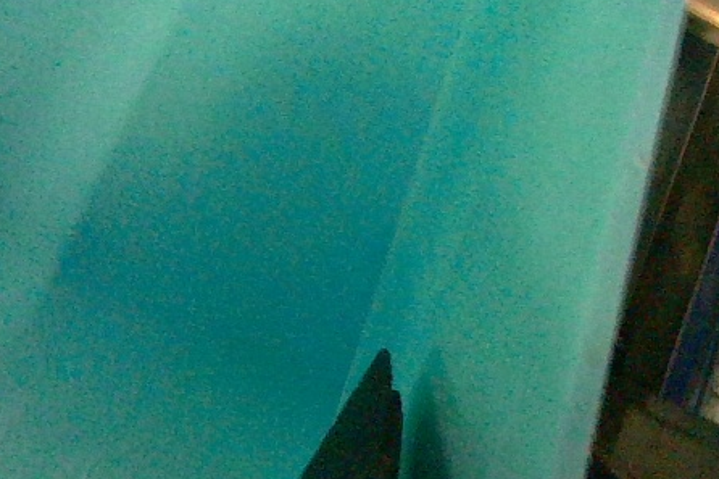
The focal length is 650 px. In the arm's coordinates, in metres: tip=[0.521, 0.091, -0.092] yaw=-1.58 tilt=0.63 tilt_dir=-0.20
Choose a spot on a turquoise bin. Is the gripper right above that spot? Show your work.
Turquoise bin: at (239, 108)
Where the gripper would land: (439, 368)
Gap right in the picture ~ -0.040 m
Gap up in the picture ~ 0.058 m
Picture right, in the arm's axes = (cos(yaw), sin(yaw)) = (cos(-1.58), sin(-1.58)) = (-0.009, -1.000)
Picture up, in the arm's axes = (-sin(yaw), cos(yaw)) = (1.000, -0.009)
Move = gap right * picture right + gap up * picture up = -0.040 * (-0.009, -1.000) + 0.058 * (1.000, -0.009) = (0.058, 0.039) m
Goal = tip + move = (0.521, 0.091) + (0.058, 0.039) = (0.579, 0.130) m
Distance to move = sqrt(0.058**2 + 0.039**2) = 0.070 m
Lined up (within 0.02 m)? 0.070 >= 0.02, so no
